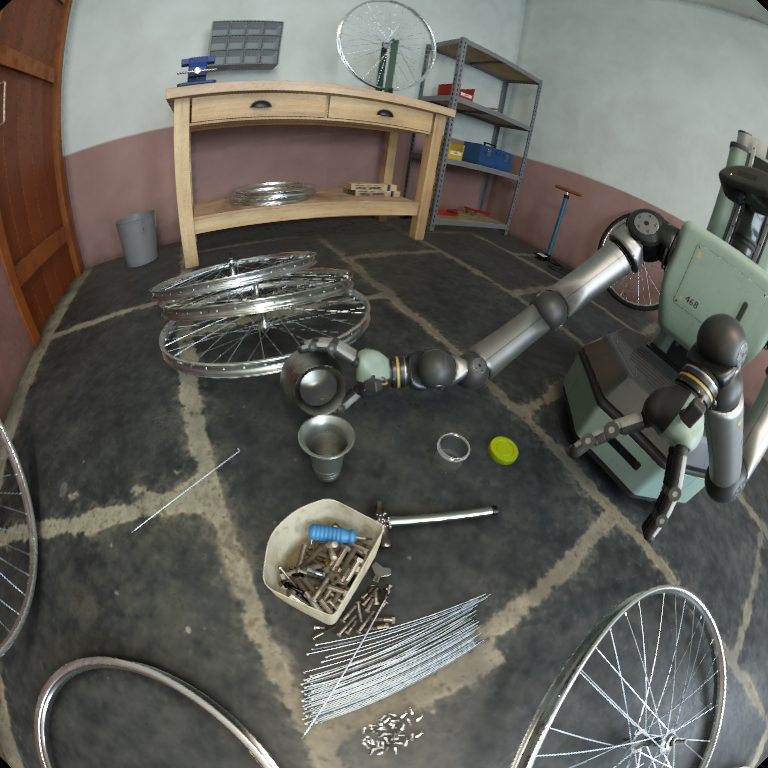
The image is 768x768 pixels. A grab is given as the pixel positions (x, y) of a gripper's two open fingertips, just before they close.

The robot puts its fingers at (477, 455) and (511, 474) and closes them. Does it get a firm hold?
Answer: No

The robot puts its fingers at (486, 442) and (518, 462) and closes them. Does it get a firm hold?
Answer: Yes

